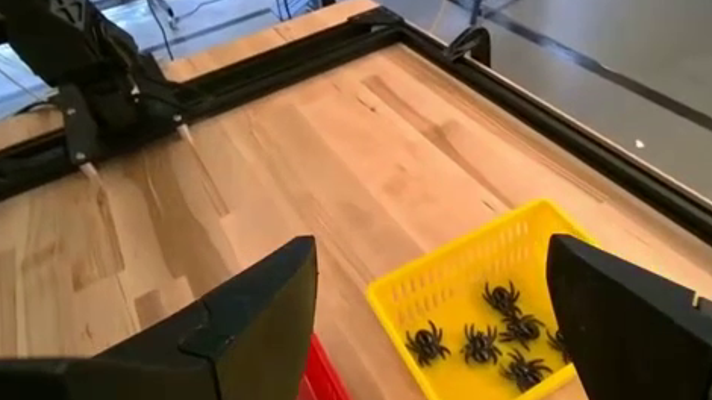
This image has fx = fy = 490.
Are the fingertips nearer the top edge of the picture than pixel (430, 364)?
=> yes
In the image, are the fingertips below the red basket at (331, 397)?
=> no
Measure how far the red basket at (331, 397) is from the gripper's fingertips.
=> 228 millimetres
